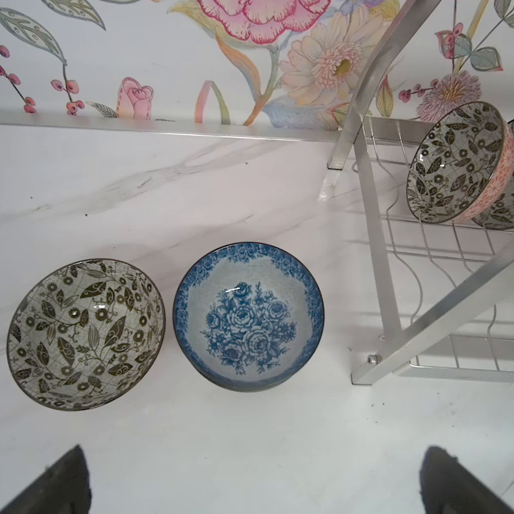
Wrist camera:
(1) How far forward of the tool tip is the blue-and-white bowl seen at (249, 307), along the tool axis, in mm?
Solution: The approach-axis offset between the TCP and the blue-and-white bowl seen at (249, 307) is 206 mm.
(2) Left of the end effector or right of it, where's the grey patterned bowl seen at (84, 339)?
Solution: Horizontally, the grey patterned bowl seen at (84, 339) is offset from the gripper to the left.
(3) The gripper needs to line up with the blue-and-white bowl seen at (249, 307); what side-to-side move does that take, in mm?
Solution: Compared with the fingertips, the blue-and-white bowl seen at (249, 307) sits off to the side by 7 mm left.
(4) Moving forward 84 mm along where it's aimed, does the hand stay short of the grey patterned bowl seen at (84, 339)?
Solution: yes
